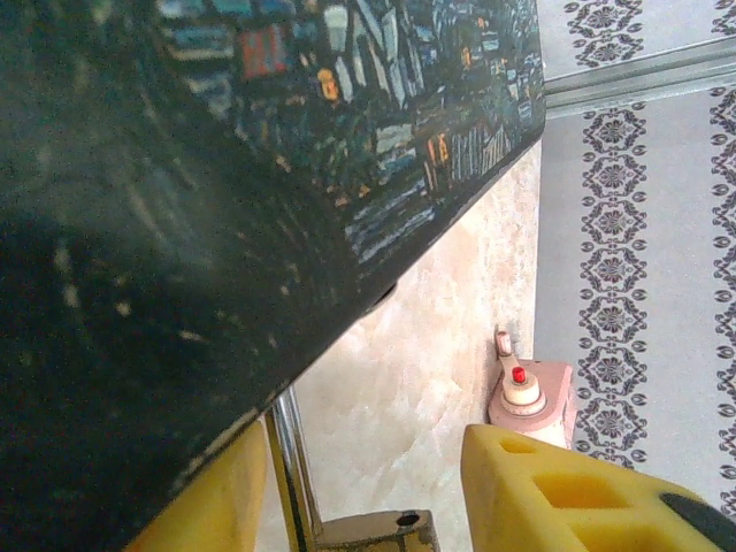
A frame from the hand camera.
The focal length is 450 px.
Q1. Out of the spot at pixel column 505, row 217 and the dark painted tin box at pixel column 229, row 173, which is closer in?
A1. The dark painted tin box at pixel column 229, row 173

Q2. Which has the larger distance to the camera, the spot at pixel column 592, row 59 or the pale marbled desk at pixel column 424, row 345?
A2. The spot at pixel column 592, row 59

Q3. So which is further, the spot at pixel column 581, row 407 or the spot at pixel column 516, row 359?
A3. The spot at pixel column 581, row 407

